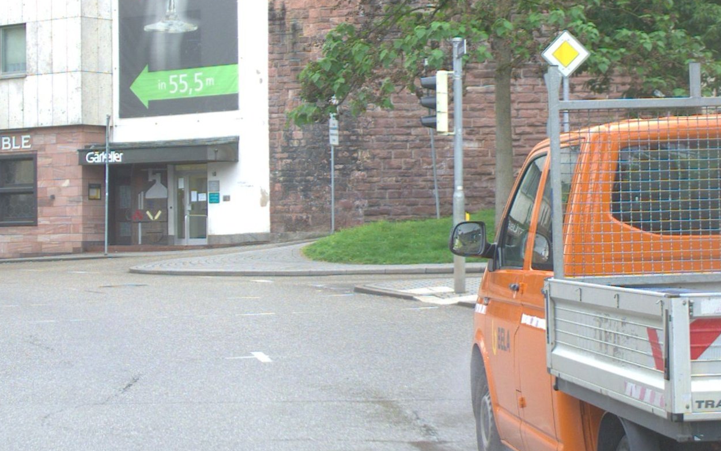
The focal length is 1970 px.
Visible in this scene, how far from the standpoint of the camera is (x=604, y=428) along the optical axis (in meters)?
8.24

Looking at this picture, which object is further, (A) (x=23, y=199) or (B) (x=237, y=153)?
(A) (x=23, y=199)

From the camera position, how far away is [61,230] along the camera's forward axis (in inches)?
2345

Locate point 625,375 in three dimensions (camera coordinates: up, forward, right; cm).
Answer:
(-53, 699, 93)

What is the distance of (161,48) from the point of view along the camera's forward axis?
5841 cm

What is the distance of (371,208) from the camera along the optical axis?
53.8 meters

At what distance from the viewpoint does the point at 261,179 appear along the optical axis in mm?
55939

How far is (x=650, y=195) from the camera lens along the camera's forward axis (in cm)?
824

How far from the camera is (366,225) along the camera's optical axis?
44.3m

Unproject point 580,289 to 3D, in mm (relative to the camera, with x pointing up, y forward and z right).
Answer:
(-272, 8504, 941)

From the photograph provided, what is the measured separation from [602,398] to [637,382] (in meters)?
0.82

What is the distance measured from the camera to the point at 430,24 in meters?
43.7

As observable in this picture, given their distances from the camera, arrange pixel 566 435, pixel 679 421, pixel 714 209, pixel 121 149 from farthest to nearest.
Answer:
1. pixel 121 149
2. pixel 566 435
3. pixel 714 209
4. pixel 679 421

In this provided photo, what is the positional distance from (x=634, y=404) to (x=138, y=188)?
174 ft

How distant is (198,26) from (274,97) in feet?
11.5

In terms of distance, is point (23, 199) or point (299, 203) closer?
point (299, 203)

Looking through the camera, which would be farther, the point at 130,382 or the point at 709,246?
the point at 130,382

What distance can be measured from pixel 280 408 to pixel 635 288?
7.16 meters

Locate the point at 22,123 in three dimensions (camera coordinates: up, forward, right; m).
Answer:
(3.11, 60.18, -10.34)

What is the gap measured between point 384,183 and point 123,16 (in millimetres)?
10637

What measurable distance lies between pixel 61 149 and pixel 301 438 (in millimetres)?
47353

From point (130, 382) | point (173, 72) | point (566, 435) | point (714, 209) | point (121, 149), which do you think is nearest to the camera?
point (714, 209)

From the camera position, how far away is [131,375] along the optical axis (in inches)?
692
